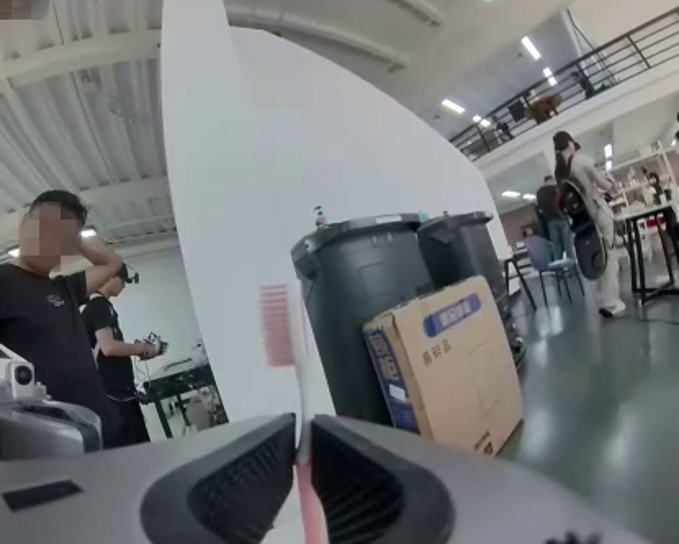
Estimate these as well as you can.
<question>Judge whether the spot at (305,177) lies more than 3 ft away from the camera. Return a boolean.</question>
<answer>true</answer>
<question>Depth of the spot at (148,161) from the viewer? Report lengths in feet. Leave out the unit.</question>
<answer>6.5</answer>
<question>Determine whether the spot at (296,218) is positioned farther from the camera than the spot at (318,248). Return a boolean.</question>
<answer>true</answer>
<question>Can you tell me which is farther away, the spot at (530,351) or the spot at (357,340)?</question>
<answer>spot at (530,351)</answer>
<question>What is the distance between the spot at (357,340) and the spot at (296,218), measured point to point? Report lengths in feet. Leave out the unit.</question>
<answer>2.7</answer>
<question>Checking: how far is the spot at (427,248) from my camera right now? Report lengths in feet. Leave out the unit.</question>
<answer>4.7</answer>
<question>How far is it from the spot at (148,161) over to the spot at (305,177)? Report lengths in feet. Leave out the unit.</question>
<answer>6.0</answer>
